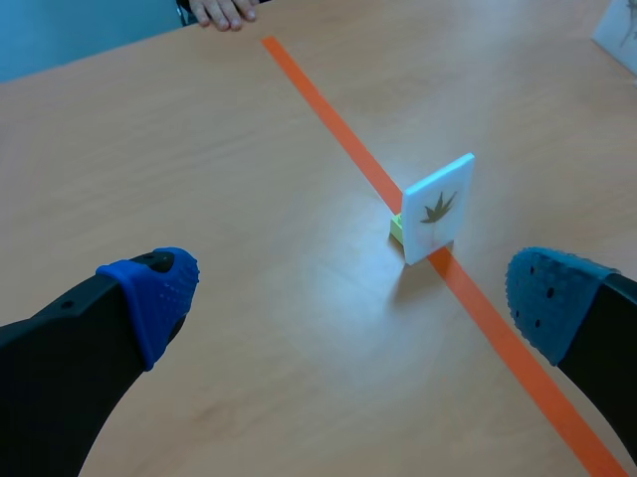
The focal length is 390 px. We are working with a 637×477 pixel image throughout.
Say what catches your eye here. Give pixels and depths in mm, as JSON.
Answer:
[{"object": "card", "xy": [438, 209], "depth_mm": 286}]

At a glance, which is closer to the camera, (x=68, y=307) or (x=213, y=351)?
(x=68, y=307)

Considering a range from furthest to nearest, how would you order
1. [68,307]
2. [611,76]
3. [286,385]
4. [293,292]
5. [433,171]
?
[611,76] → [433,171] → [293,292] → [286,385] → [68,307]

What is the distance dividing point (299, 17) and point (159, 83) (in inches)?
8.32

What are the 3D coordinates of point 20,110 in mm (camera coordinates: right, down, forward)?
(-372, -168, 477)

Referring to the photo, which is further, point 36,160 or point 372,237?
point 36,160

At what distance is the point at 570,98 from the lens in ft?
1.353

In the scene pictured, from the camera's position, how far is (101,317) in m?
0.077

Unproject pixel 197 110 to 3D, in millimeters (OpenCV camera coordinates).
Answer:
(-144, -157, 450)

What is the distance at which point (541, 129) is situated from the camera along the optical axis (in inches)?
15.47

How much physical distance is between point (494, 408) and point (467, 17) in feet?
1.573

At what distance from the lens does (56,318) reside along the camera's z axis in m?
0.068

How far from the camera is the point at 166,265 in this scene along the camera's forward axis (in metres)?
0.096

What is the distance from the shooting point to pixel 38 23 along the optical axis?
32.06 inches

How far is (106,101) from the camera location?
47.3 centimetres

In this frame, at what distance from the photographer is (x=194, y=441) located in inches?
10.57

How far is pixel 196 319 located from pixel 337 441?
0.472 feet
